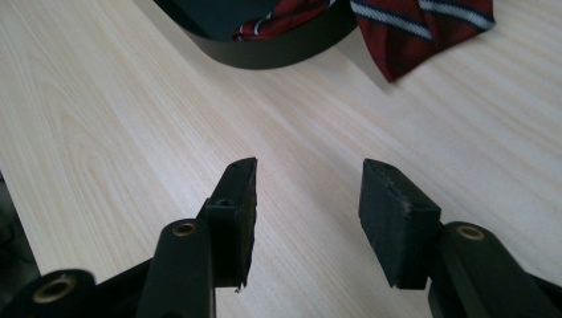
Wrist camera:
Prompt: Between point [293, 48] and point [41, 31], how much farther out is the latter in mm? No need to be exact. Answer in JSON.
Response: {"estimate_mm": 99}

